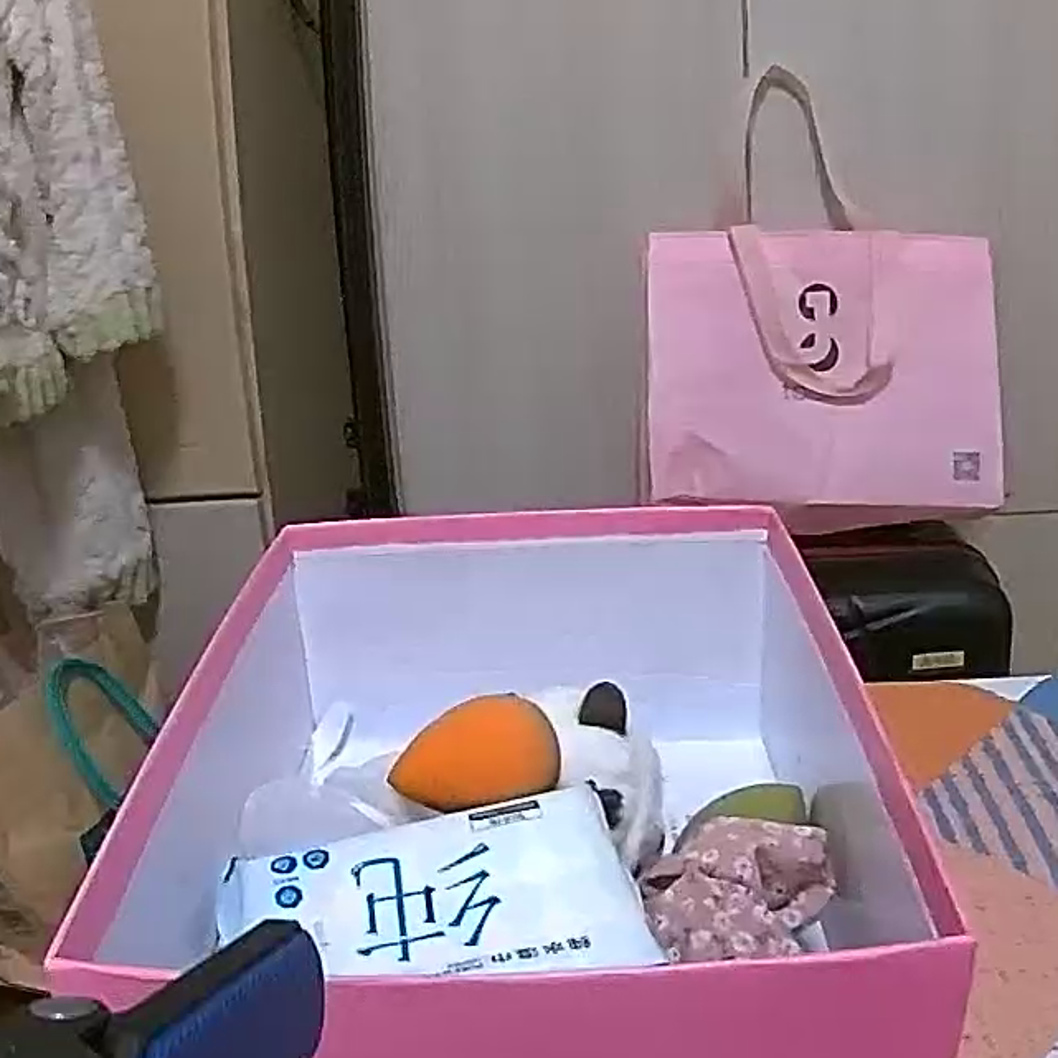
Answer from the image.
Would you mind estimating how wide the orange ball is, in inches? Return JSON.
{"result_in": 1.3}
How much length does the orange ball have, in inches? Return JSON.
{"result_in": 2.1}
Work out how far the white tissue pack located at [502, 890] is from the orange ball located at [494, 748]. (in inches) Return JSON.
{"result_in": 2.0}
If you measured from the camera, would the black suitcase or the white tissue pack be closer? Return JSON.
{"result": "white tissue pack"}
